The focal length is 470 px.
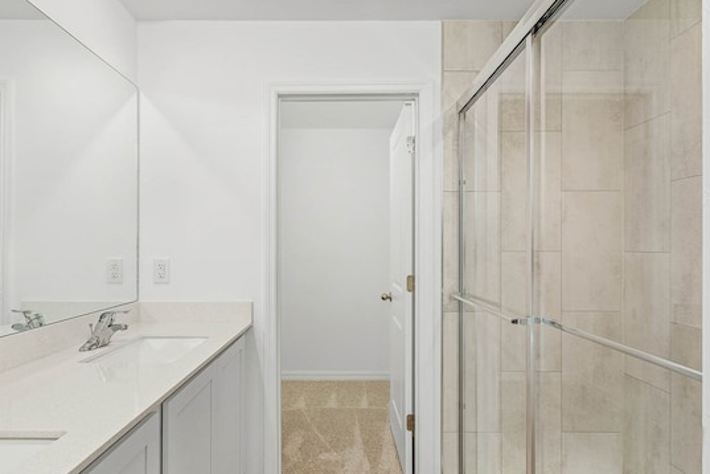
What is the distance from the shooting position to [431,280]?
7.66 ft

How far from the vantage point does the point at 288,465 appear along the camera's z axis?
263 cm

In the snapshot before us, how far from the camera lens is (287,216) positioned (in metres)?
4.41

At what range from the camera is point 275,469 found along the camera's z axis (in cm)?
227

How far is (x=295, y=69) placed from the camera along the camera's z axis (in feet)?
7.69

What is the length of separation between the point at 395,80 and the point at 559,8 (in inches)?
42.8

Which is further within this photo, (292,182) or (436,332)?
(292,182)

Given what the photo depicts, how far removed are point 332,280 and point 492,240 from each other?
2681mm

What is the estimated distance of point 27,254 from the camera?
61.0 inches

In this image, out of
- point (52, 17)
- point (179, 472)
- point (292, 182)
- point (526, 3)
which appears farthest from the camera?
point (292, 182)

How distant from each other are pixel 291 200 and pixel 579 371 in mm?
3409

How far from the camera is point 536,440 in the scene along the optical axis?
4.94 ft

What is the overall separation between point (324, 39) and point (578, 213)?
161 centimetres

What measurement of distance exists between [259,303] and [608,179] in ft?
5.48

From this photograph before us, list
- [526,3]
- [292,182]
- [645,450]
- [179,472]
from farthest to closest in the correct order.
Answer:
[292,182] → [526,3] → [179,472] → [645,450]

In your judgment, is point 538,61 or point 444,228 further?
point 444,228

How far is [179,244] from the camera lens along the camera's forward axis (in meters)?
2.34

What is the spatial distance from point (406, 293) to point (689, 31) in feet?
5.80

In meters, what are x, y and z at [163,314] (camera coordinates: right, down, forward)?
(-0.97, 0.39, 2.31)

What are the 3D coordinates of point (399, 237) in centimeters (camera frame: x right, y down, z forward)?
(26, 0, 277)

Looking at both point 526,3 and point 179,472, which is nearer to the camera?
point 179,472

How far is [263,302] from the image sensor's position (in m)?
2.32

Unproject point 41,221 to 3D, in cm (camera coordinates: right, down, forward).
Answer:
(-114, -6, 165)
